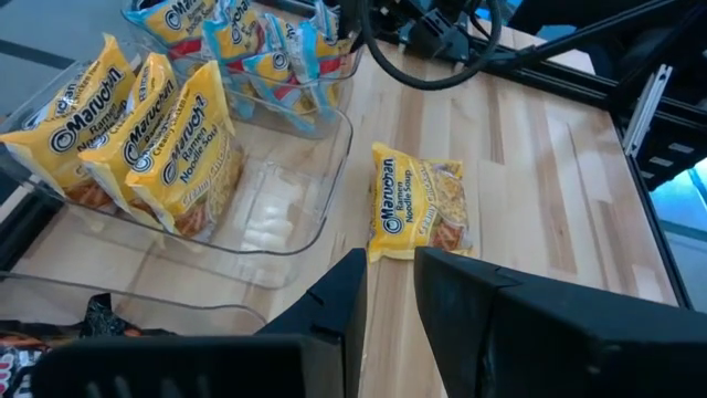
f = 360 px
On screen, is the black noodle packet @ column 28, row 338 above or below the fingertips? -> In the photo, the black noodle packet @ column 28, row 338 is below the fingertips.
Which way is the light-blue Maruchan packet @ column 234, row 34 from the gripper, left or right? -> To bring the tool in line with the light-blue Maruchan packet @ column 234, row 34, nudge it left.
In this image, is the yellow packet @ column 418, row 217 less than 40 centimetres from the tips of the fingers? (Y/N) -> Y
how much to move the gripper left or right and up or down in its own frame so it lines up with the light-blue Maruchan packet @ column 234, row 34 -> The alignment correction needed for the light-blue Maruchan packet @ column 234, row 34 in the gripper's own frame is 15.4 centimetres left and 9.8 centimetres up.
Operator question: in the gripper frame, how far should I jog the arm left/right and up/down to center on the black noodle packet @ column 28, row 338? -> In the tool frame, pointing the fingers straight at the black noodle packet @ column 28, row 338 calls for a shift of 21.8 centimetres left and 10.1 centimetres down.
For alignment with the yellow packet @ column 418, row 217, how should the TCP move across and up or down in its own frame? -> The sideways and vertical offset from the gripper's axis to the yellow packet @ column 418, row 217 is 5.7 centimetres right and 9.7 centimetres down.
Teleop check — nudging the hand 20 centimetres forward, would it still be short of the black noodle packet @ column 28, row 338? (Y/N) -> N
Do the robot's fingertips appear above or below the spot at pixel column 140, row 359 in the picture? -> The robot's fingertips appear above the spot at pixel column 140, row 359 in the picture.
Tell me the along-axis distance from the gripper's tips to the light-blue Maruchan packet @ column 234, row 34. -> The forward offset of the light-blue Maruchan packet @ column 234, row 34 from the gripper's fingertips along the approach axis is 35.8 centimetres.
